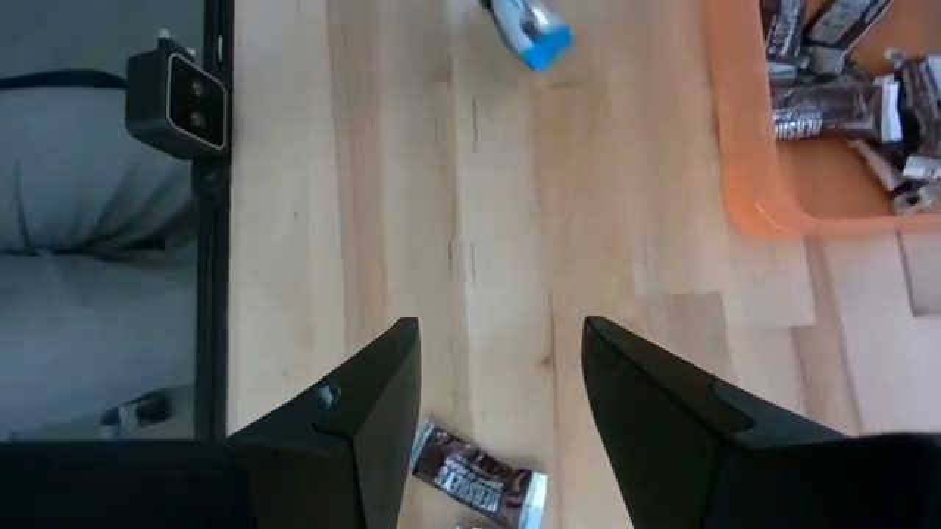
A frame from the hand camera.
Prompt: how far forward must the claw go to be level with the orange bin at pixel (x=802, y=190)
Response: roughly 150 mm

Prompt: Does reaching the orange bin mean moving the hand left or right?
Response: right

